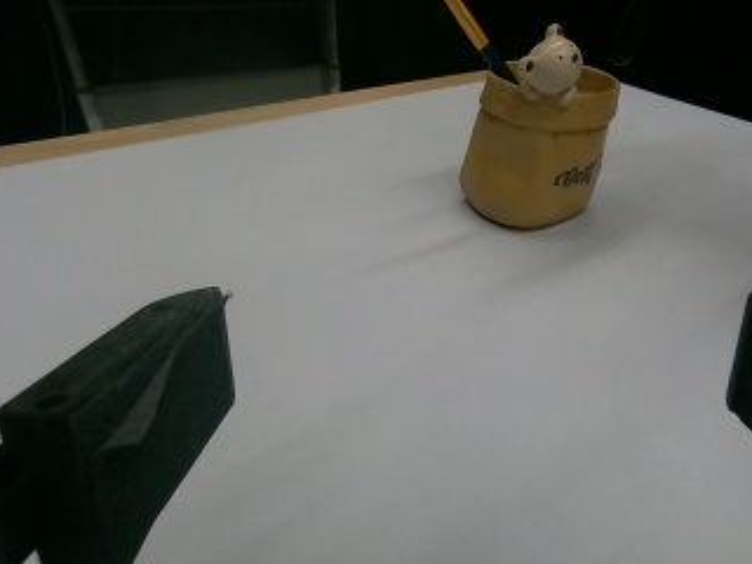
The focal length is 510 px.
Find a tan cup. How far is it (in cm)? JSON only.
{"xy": [529, 172], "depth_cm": 27.5}
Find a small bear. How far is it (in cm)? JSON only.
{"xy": [551, 66], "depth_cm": 23.8}
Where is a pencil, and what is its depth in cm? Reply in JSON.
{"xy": [499, 66], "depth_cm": 27.5}
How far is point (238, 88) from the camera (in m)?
1.609
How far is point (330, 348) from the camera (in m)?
0.209
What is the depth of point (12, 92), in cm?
129.3
